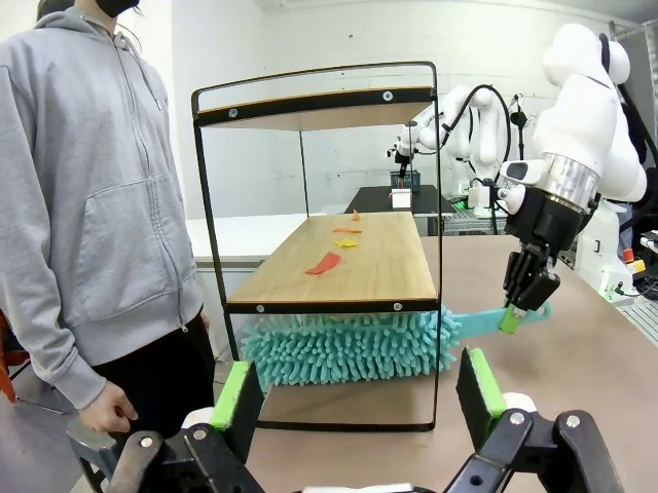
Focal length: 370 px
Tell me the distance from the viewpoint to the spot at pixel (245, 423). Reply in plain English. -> From the viewpoint of this photo, the spot at pixel (245, 423) is 0.109 m away.
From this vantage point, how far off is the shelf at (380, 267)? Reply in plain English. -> The camera's distance to the shelf at (380, 267) comes out to 0.401 m.
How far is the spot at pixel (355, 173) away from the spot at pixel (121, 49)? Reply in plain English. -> In the real scene, the spot at pixel (355, 173) and the spot at pixel (121, 49) are separated by 3.056 m, point to point.
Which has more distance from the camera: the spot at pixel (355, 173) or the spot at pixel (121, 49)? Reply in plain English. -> Between the spot at pixel (121, 49) and the spot at pixel (355, 173), the object deeper in the scene is the spot at pixel (355, 173).
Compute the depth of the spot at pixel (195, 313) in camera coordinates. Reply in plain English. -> From the lens, the spot at pixel (195, 313) is about 0.676 m away.
